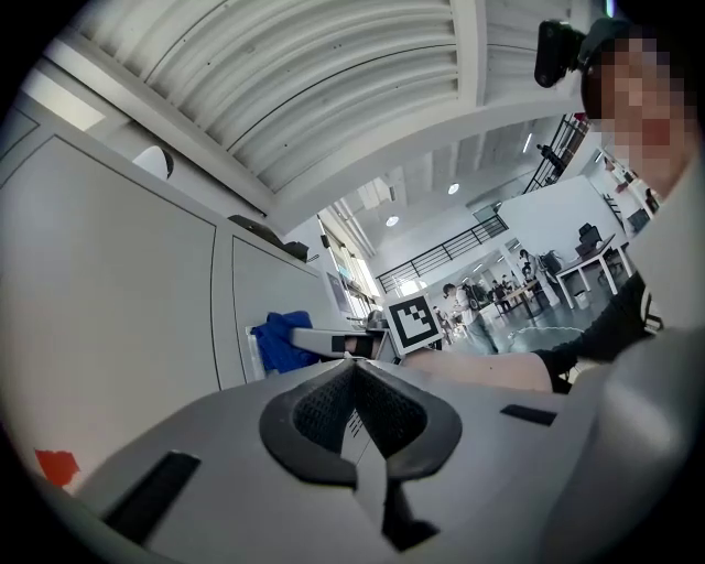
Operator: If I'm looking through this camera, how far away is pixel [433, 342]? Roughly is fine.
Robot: approx. 18 centimetres
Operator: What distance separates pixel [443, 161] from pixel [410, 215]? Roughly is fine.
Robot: approx. 229 centimetres
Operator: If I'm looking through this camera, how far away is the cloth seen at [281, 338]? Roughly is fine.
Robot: approx. 20 centimetres
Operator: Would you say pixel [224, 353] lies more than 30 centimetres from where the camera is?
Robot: nope
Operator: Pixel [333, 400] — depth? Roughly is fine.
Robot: approx. 8 centimetres
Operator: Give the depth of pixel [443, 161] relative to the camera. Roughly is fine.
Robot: approx. 432 centimetres
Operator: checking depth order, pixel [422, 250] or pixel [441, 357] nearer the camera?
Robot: pixel [441, 357]
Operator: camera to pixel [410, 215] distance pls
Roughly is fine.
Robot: approx. 606 centimetres
